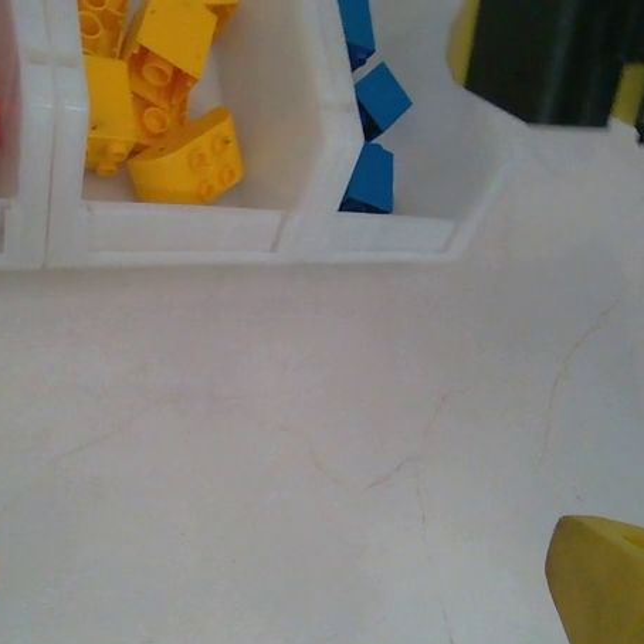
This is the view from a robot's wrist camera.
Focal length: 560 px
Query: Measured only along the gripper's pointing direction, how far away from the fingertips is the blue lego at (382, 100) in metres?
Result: The forward distance from the fingertips along the gripper's axis to the blue lego at (382, 100) is 0.286m.
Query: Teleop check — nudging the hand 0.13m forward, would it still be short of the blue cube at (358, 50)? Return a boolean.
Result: true
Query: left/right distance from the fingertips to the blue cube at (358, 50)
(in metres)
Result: The lateral move that lines the hand up with the blue cube at (358, 50) is 0.055m right.
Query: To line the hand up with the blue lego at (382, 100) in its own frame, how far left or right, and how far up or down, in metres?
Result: To center the blue lego at (382, 100) on the tool axis, the gripper moves 0.069m right and 0.058m up.
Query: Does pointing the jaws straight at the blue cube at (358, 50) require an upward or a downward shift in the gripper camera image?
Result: For pointing at the blue cube at (358, 50), the required shift in the wrist image is up.
